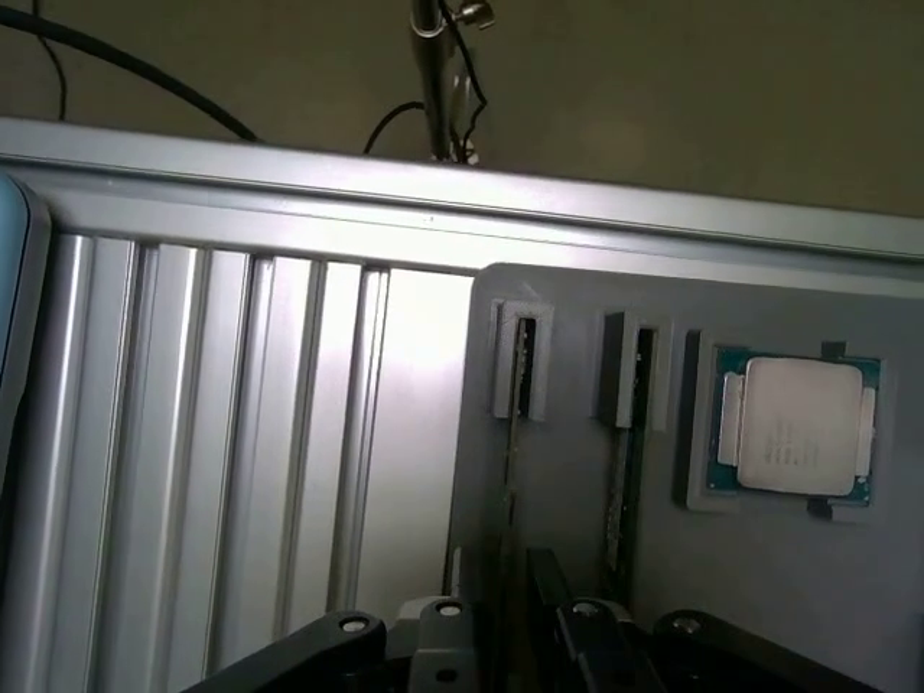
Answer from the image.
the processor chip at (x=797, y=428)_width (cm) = 5.2
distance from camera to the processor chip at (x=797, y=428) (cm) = 17.7
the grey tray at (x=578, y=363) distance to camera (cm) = 19.0
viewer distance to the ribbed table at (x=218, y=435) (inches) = 7.8
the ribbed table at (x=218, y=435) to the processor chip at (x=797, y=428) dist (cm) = 19.2
